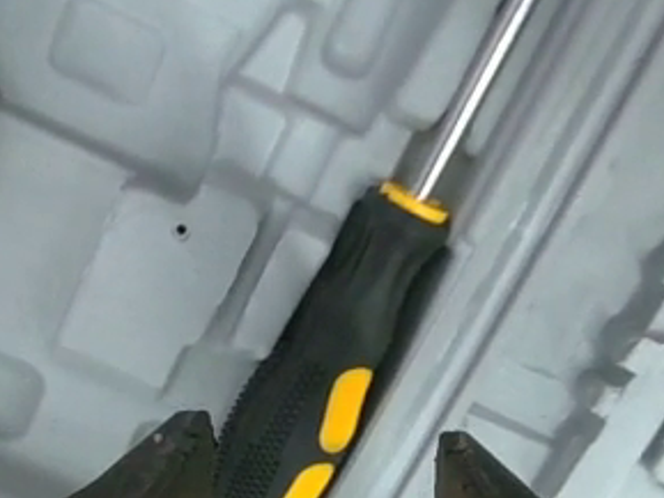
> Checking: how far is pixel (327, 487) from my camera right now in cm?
Depth: 18.8 cm.
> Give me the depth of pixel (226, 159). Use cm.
Approximately 17.9 cm.
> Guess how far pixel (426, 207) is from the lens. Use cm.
Close to 17.3 cm.
